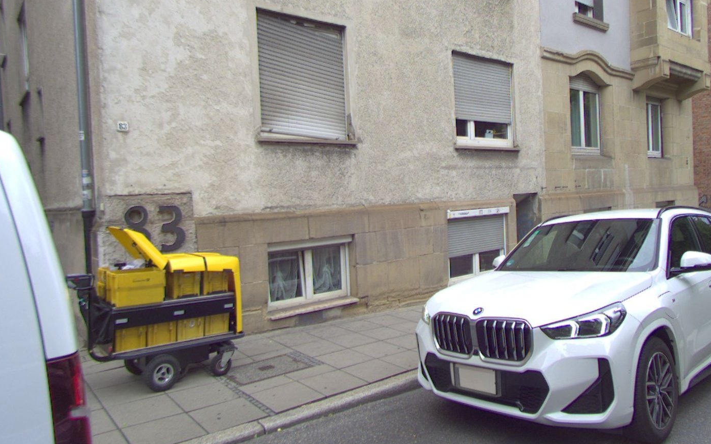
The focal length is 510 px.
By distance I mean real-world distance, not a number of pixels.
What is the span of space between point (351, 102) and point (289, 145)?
1.29 m

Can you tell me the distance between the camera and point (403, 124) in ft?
27.2

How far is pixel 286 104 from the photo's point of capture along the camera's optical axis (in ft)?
23.1

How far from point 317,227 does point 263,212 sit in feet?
2.86

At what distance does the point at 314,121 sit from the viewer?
24.1ft

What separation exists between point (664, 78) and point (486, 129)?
815 centimetres

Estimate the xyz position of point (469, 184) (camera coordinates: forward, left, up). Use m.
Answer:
(9.30, -2.11, 0.68)

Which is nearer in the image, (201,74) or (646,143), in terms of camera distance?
(201,74)

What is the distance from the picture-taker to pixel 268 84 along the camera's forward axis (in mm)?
6893

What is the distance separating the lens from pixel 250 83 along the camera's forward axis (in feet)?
21.8

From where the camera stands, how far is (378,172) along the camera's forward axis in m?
7.99

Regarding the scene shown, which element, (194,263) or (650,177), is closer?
(194,263)

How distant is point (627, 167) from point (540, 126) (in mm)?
4163

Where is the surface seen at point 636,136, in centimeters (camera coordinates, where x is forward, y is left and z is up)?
(1357, -765, 222)

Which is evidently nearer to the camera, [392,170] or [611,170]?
[392,170]

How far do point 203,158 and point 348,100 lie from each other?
2.43m

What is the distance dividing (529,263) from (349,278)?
12.4 ft

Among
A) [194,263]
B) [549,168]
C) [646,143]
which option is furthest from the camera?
[646,143]

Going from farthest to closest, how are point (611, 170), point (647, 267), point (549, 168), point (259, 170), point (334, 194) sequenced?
point (611, 170)
point (549, 168)
point (334, 194)
point (259, 170)
point (647, 267)

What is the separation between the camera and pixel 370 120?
25.9 feet

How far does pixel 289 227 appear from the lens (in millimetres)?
6907

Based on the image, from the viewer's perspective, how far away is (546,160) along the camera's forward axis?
35.7ft

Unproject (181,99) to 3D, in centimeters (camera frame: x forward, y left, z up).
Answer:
(609, 208, 141)
